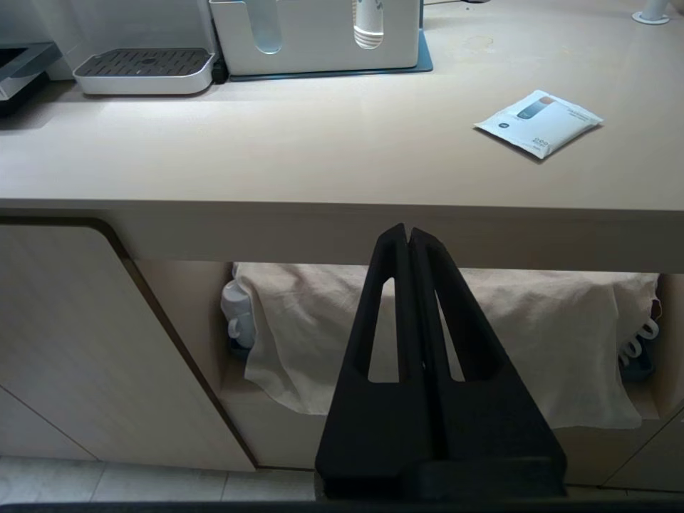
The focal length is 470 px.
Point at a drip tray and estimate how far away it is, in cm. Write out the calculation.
Position in the image: (131, 70)
Edge pixels: (75, 71), (211, 71)
Size in pixels = 211 - 75 = 136 px
True size ≈ 19.3 cm
Distance = focal length * true size / size in pixels = 470 * 19.3 / 136 = 66.7 cm
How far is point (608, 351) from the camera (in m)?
0.783
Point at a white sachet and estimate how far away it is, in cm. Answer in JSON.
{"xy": [543, 120], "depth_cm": 56.5}
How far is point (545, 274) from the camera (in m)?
0.781
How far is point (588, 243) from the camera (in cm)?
49.6
